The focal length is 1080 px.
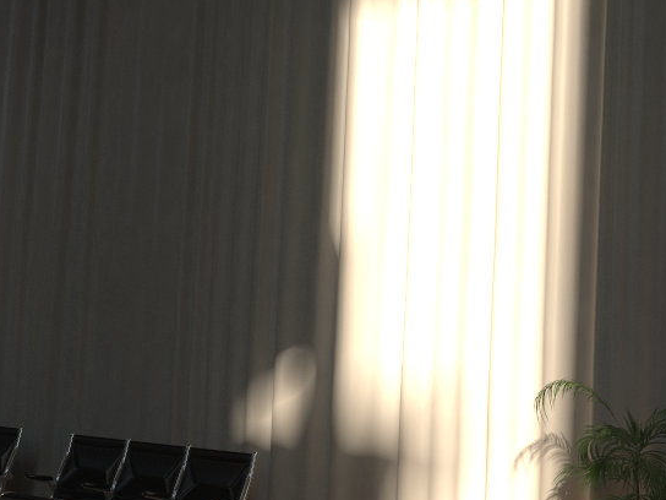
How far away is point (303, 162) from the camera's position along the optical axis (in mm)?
8259

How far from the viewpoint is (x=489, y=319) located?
7.32 metres

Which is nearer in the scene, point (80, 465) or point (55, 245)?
point (80, 465)

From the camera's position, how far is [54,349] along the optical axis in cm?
954

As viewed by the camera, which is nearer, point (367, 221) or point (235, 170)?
point (367, 221)

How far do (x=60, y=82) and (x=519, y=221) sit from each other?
480cm

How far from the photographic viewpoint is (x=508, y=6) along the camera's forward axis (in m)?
7.43

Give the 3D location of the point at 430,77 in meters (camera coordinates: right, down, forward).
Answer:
(0.69, -1.21, 7.73)

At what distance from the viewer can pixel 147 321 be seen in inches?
354

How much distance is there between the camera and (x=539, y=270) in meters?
7.14

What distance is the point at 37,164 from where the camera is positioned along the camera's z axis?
32.7ft

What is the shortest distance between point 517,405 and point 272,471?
205 centimetres

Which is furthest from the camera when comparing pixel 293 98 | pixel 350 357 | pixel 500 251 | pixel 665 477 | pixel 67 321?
pixel 67 321

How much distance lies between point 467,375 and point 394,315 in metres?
0.74

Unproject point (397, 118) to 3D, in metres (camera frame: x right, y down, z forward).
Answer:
(0.46, -0.94, 7.83)

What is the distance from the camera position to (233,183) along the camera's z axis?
8.66 meters

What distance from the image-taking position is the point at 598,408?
6.69 metres

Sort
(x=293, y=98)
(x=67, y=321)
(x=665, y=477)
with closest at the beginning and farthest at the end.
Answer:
1. (x=665, y=477)
2. (x=293, y=98)
3. (x=67, y=321)

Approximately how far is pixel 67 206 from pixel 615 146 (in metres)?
5.00

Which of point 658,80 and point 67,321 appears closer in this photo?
point 658,80

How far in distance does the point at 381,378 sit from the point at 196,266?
1937 millimetres

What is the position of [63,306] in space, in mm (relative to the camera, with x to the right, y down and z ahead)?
(-2420, 512, 9600)

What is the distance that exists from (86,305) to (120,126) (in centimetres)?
158
